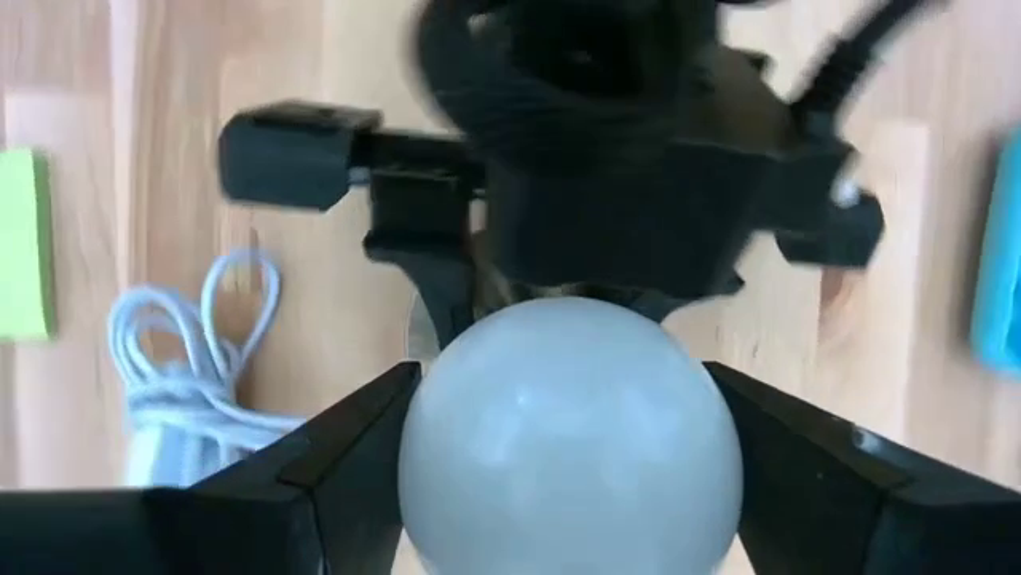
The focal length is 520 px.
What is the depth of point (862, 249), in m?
0.14
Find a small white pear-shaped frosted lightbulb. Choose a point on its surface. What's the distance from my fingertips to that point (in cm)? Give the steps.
Where the fingertips would meet: pixel (564, 379), depth ≈ 10.9 cm
Small white pear-shaped frosted lightbulb: pixel (571, 449), depth ≈ 7.2 cm
Ahead = object depth − fingertip depth = 7.2 − 10.9 = -3.7 cm
Right of the fingertips ≈ -0.3 cm
Down from the fingertips ≈ 0.4 cm
Distance = √(ahead² + right² + down²) = √((-3.7)² + (-0.3)² + 0.4²) = 3.7 cm
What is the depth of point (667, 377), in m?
0.08
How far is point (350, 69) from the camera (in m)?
0.21
